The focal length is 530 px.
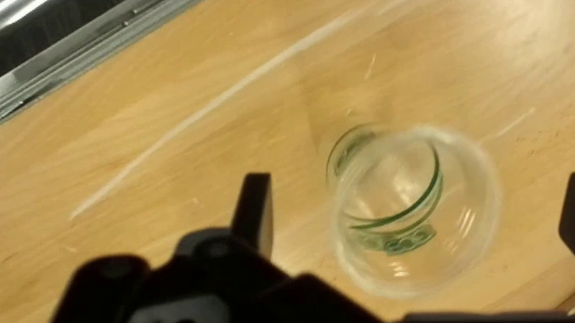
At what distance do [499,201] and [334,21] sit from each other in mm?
190

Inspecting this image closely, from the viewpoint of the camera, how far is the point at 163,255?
387 mm

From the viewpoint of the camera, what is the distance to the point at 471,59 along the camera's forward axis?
0.370 meters

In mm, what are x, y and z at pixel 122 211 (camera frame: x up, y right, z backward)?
(-35, -113, -375)

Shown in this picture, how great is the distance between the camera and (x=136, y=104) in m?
0.356

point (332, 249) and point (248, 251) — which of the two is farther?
point (332, 249)

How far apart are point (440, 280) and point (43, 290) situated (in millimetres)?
296

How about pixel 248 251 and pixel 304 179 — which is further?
pixel 304 179

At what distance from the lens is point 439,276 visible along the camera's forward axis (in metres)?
0.416

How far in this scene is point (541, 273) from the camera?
428 millimetres

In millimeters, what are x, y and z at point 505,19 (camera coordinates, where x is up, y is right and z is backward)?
(101, 154, -364)

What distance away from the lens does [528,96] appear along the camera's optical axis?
0.381m

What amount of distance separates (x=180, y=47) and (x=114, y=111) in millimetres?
61

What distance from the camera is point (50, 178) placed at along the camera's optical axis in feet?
1.192

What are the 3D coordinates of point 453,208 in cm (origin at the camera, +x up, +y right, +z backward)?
(-3.7, 12.9, -39.9)

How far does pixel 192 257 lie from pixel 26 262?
12.29 inches

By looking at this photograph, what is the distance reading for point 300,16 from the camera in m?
0.351

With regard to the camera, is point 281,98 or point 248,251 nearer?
point 248,251

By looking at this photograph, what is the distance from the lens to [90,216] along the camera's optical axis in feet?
1.226

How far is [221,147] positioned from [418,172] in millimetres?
145

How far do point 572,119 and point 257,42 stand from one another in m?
0.245
